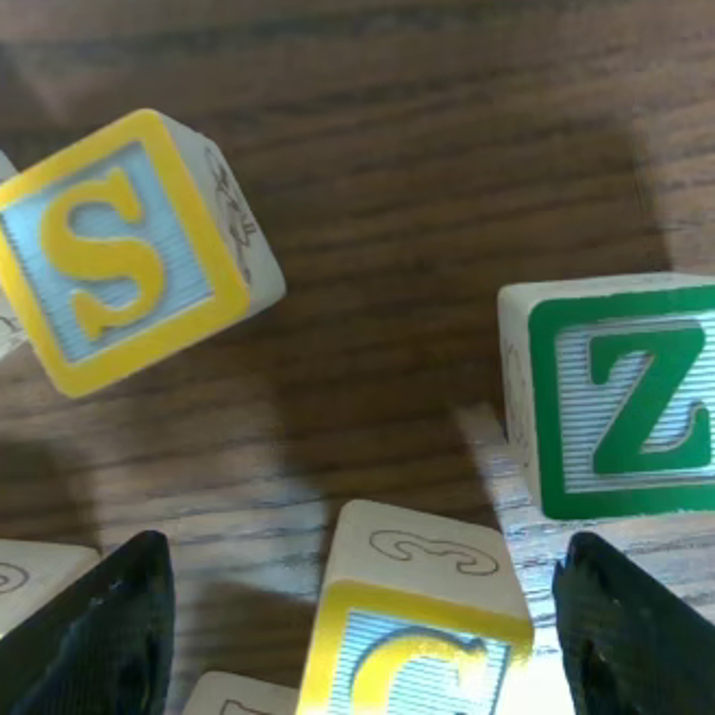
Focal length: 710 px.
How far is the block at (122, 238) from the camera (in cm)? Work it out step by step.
Real size ≈ 3.0 cm
Endpoints: (75, 144), (178, 350)
Size in pixels = sqrt((178 - 75)^2 + (350 - 144)^2) = 230 px
Distance from the camera = focal length * real size / size in pixels = 710 * 3.0 / 230 = 9.3 cm
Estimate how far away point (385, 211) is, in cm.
11.9
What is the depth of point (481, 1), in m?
0.114
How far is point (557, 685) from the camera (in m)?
0.126
